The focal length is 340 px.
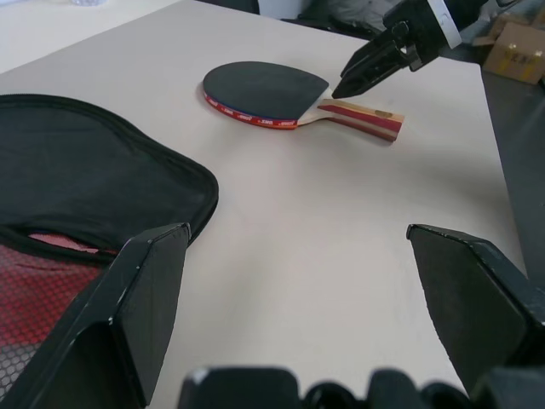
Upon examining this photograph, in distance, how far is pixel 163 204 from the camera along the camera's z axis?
0.265 meters

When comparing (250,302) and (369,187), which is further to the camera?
(369,187)

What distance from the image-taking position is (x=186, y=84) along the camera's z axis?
419 mm

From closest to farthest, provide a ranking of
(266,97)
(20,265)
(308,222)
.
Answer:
(20,265), (308,222), (266,97)

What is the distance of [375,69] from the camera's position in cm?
31.3

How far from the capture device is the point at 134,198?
0.873 feet

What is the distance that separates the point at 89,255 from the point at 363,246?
0.639ft

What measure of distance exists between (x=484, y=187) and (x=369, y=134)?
0.129 m

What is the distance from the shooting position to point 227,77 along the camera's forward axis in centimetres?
42.2

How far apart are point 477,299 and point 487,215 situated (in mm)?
282

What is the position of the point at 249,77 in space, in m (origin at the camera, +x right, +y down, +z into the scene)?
(-0.029, -0.164, 0.429)

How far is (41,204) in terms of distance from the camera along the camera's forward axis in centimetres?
24.8

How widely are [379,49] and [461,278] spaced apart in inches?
11.09

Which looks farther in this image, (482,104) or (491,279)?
(482,104)

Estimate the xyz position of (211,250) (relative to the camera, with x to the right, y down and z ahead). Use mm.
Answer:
(-44, 33, 249)

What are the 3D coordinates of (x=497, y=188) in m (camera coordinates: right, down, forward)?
(0.228, -0.017, 0.335)

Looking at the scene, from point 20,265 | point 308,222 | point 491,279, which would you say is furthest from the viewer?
point 308,222

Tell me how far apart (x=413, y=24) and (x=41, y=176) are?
340 millimetres

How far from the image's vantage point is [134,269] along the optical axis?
6.6 centimetres

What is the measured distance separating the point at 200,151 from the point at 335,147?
139 millimetres

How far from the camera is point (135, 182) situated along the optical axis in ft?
0.918

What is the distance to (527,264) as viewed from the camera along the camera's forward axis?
0.887ft
